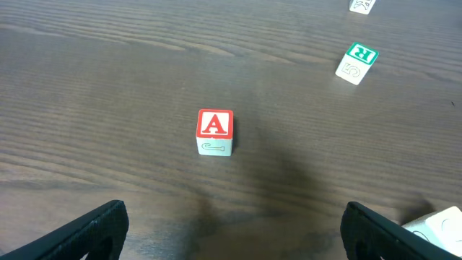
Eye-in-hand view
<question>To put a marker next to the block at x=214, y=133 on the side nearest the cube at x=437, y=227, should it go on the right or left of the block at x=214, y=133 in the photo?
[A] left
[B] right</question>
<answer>[B] right</answer>
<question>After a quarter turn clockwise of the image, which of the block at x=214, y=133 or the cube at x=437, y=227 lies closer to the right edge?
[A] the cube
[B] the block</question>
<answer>[B] the block</answer>
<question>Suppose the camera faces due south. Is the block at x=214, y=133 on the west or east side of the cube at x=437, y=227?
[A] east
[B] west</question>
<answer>[A] east</answer>
